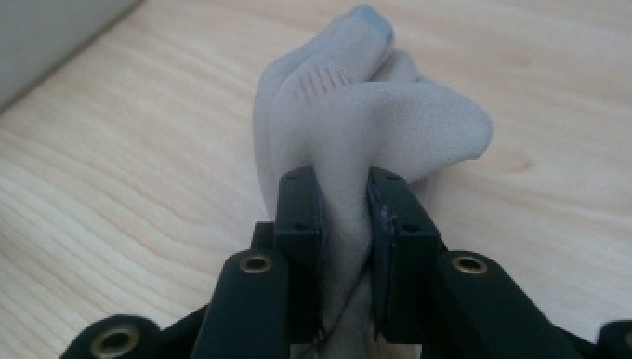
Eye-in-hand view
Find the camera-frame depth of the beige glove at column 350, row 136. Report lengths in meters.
That's 0.101 meters.
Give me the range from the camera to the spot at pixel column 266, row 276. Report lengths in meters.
The camera is 0.066 meters from the spot at pixel column 266, row 276.
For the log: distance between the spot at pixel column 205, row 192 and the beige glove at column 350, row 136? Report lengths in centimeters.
Roughly 10.2 centimeters in a straight line.
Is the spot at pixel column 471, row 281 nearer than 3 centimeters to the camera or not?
No
